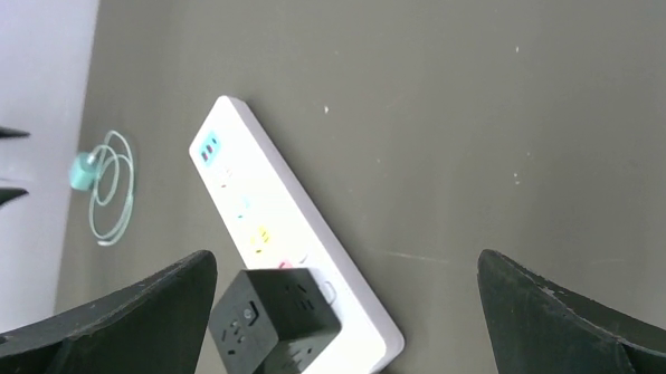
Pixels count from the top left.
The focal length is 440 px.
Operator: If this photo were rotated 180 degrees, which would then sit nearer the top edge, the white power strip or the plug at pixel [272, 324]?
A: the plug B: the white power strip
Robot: A
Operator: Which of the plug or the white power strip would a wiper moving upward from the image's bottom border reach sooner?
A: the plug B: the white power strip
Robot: A
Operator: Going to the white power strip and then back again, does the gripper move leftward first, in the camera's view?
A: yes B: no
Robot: A
